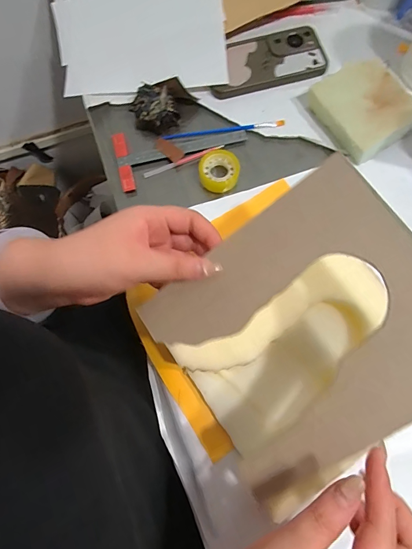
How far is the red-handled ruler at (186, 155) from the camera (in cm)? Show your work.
Edges: (111, 141), (246, 138)
Actual span parallel to the image plane ~ 17.3 cm
Apparent span = sqrt((246 - 111)**2 + (141 - 138)**2) = 135 px
Focal length ~ 350 px
Distance = focal length * actual span / apparent span = 350 * 17.3 / 135 = 44.9 cm
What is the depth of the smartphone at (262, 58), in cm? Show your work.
Edges: (210, 89), (328, 61)
Actual span parallel to the image plane ~ 16.5 cm
Apparent span = sqrt((328 - 210)**2 + (89 - 61)**2) = 121 px
Distance = focal length * actual span / apparent span = 350 * 16.5 / 121 = 47.7 cm
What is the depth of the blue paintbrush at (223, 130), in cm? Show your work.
Edges: (162, 138), (285, 123)
Actual span parallel to the image plane ~ 16.1 cm
Apparent span = sqrt((285 - 162)**2 + (138 - 123)**2) = 124 px
Distance = focal length * actual span / apparent span = 350 * 16.1 / 124 = 45.4 cm
